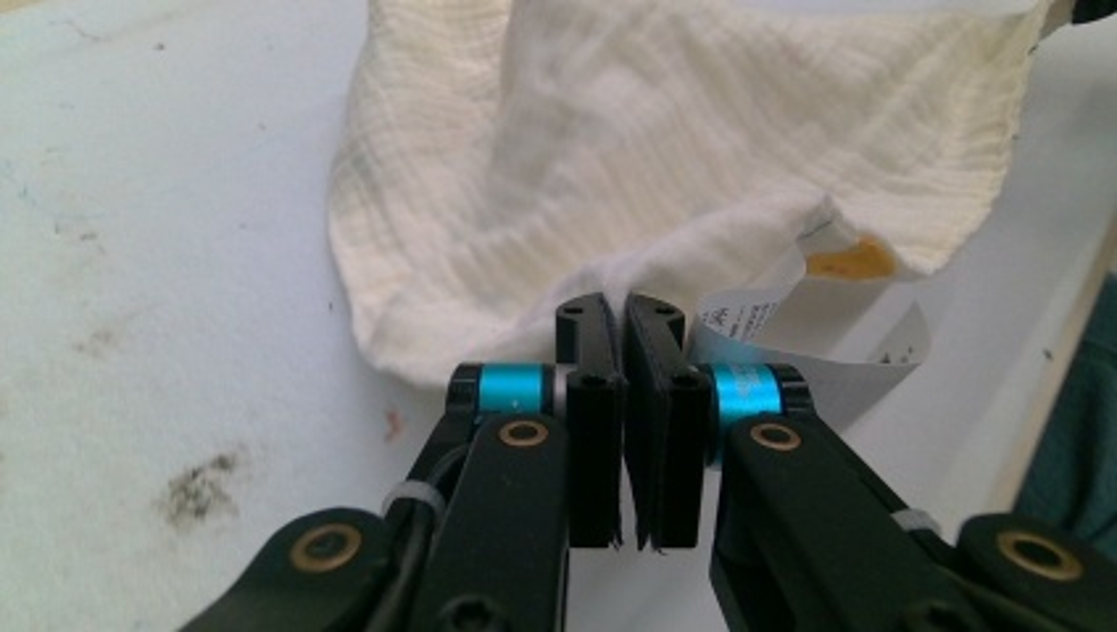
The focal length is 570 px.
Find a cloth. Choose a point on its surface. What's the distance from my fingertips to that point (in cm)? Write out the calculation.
Where the fingertips would meet: pixel (607, 353), depth ≈ 11.4 cm
Cloth: pixel (609, 148), depth ≈ 18.9 cm
Forward = object depth - fingertip depth = 18.9 - 11.4 = 7.5 cm
Right of the fingertips ≈ 0.7 cm
Down from the fingertips ≈ -6.3 cm
Total distance = sqrt(forward^2 + right^2 + down^2) = sqrt(7.5^2 + 0.7^2 + (-6.3)^2) = 9.8 cm
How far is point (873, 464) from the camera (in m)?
0.175
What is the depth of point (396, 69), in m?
0.240
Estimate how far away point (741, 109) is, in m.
0.194
